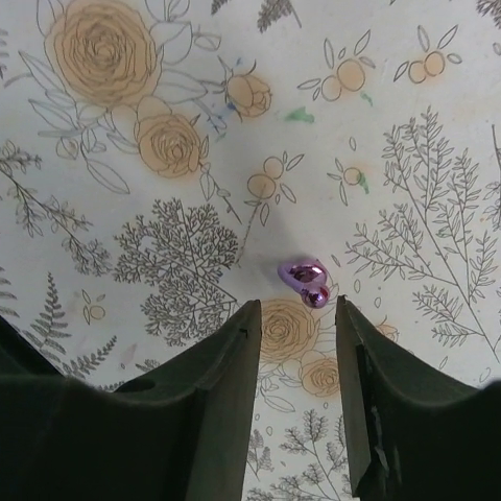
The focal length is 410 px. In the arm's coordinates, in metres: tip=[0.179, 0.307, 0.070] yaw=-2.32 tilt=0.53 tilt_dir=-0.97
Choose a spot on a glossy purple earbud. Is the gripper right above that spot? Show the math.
Glossy purple earbud: pixel (305, 276)
Spot straight below the gripper: (286, 254)
Error right in the image: about 0.007 m
Error up in the image: about -0.008 m
Image right, in the arm's axes = (cos(yaw), sin(yaw)) = (cos(-2.32), sin(-2.32)) = (-0.681, -0.732)
Image up, in the arm's axes = (-sin(yaw), cos(yaw)) = (0.732, -0.681)
Move = error right * image right + error up * image up = 0.007 * (-0.681, -0.732) + (-0.008) * (0.732, -0.681) = (-0.011, 0.000) m
Target = tip + move = (0.179, 0.307) + (-0.011, 0.000) = (0.168, 0.307) m
Distance to move = sqrt((-0.011)^2 + 0.000^2) = 0.011 m
Lined up (within 0.02 m)? 0.011 < 0.02, so yes
